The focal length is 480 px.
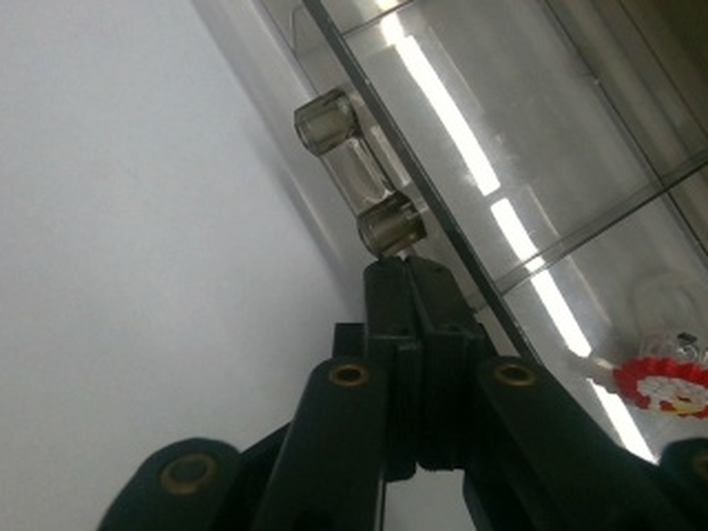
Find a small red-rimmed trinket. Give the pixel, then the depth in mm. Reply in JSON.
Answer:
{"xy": [682, 390], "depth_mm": 104}

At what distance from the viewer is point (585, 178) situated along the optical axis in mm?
123

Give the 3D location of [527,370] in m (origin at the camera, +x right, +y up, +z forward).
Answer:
(0.023, -0.014, 0.064)

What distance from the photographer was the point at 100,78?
0.110 m

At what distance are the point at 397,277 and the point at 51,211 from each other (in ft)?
0.253

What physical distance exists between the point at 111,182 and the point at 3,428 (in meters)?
0.055

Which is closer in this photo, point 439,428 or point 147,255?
point 439,428

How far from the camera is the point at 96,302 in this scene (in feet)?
0.337

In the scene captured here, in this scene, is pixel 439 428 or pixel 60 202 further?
pixel 60 202

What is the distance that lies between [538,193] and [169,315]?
0.304ft

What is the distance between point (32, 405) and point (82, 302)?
2.3 cm

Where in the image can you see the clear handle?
(359,167)

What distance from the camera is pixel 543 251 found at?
11.9 cm

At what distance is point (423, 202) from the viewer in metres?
0.094

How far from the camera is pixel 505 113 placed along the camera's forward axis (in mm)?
123

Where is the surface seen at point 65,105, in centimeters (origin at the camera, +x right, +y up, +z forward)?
(-6.5, 3.6, 10.8)

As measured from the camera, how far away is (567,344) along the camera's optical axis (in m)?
0.116

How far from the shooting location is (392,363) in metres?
0.068
